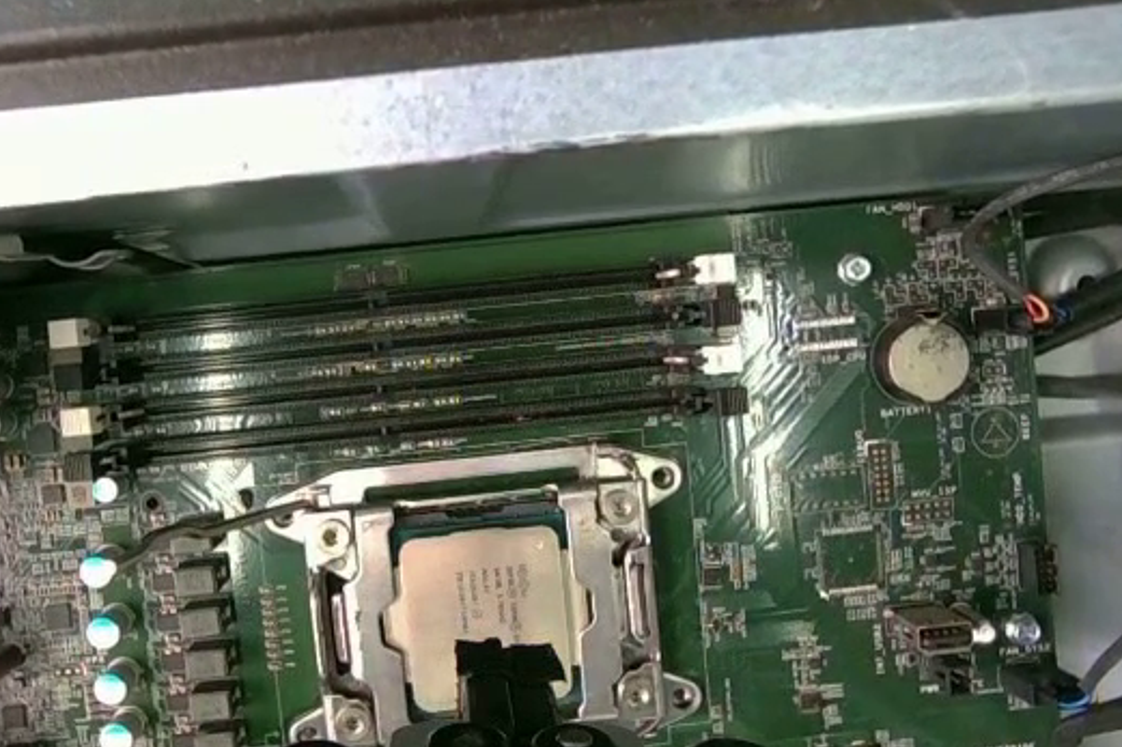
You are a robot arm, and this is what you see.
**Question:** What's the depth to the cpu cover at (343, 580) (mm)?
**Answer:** about 207 mm

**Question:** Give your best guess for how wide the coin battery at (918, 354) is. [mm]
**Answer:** about 23 mm

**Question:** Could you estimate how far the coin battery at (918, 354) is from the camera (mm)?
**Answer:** about 204 mm

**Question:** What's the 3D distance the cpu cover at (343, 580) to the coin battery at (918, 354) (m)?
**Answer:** about 0.150 m

